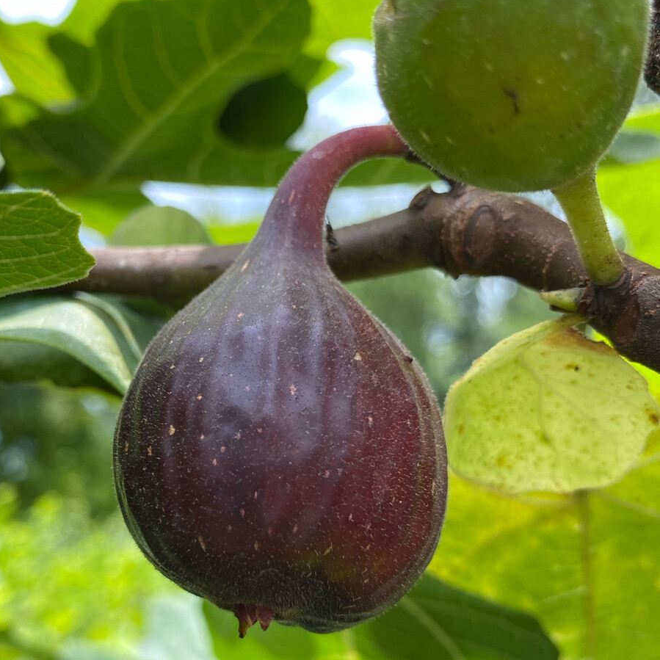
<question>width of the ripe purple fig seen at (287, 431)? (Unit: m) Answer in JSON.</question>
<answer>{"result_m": 0.04}</answer>
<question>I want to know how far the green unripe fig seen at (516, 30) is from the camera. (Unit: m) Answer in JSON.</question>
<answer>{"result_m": 0.17}</answer>
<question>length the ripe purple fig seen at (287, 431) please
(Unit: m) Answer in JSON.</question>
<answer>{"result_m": 0.06}</answer>
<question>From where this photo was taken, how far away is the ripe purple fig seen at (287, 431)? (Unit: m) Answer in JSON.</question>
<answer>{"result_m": 0.19}</answer>
